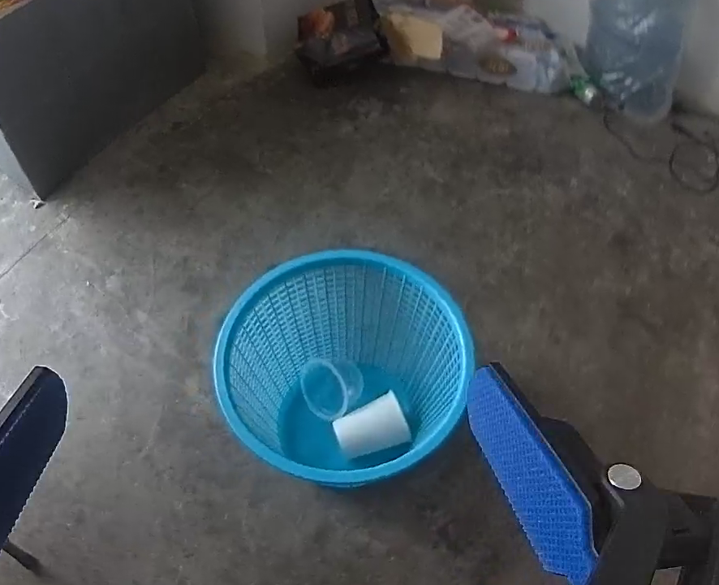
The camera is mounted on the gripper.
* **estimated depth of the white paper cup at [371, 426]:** 0.563 meters
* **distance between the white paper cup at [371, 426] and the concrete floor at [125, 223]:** 0.593 meters
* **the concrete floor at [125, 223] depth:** 0.841 meters
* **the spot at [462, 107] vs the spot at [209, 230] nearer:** the spot at [209, 230]
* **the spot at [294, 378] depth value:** 0.607 meters
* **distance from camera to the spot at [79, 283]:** 0.761 meters
